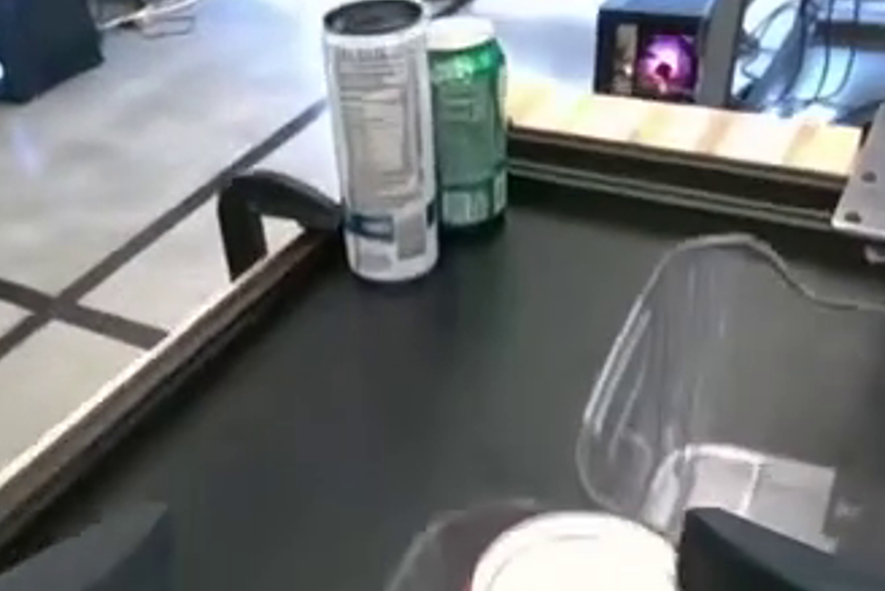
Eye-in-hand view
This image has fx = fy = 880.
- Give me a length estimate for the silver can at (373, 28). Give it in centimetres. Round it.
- 16 centimeters.
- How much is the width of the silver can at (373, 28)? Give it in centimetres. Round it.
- 5 centimeters.
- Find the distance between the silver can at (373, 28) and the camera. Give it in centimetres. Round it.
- 45 centimeters.
